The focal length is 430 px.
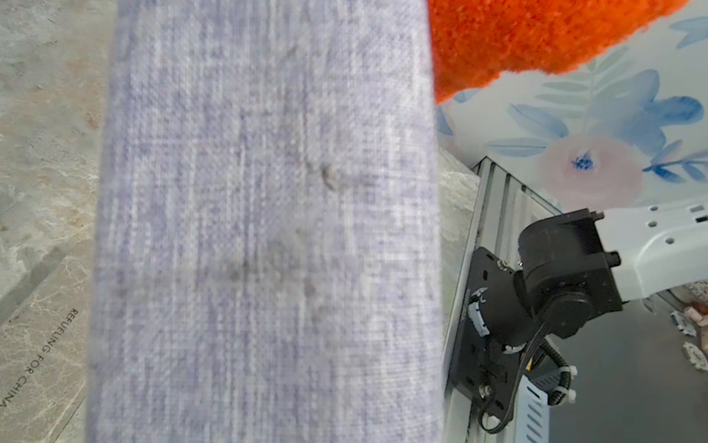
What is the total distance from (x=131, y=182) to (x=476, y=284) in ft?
1.761

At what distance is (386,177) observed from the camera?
68mm

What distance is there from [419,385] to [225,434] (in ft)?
0.097

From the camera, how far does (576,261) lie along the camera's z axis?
420 mm

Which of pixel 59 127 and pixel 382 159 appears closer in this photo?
pixel 382 159

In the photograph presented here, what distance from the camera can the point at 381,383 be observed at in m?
0.067

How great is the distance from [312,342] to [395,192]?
24 mm

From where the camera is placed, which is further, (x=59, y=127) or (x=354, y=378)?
(x=59, y=127)

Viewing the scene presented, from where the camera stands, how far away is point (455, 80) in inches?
6.56

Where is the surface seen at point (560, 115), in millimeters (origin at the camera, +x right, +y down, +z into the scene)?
(287, -145, 695)

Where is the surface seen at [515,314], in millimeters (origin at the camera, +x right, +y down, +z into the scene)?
(147, 82, 459)

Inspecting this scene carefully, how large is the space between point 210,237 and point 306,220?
0.56 inches

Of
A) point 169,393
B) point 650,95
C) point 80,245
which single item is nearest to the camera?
point 169,393

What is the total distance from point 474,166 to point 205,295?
0.759m

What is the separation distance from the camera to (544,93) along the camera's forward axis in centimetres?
68.0

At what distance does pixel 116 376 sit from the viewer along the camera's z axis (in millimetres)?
59

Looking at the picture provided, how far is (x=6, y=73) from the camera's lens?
1.181ft

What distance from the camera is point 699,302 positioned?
80.0cm

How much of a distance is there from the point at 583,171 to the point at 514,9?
66.2cm

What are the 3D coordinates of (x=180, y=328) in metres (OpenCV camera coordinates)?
(-0.025, 0.015, 0.060)

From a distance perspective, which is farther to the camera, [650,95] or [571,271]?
[650,95]

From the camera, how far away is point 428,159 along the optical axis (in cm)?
7.4

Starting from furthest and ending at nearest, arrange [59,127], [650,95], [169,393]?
[650,95], [59,127], [169,393]
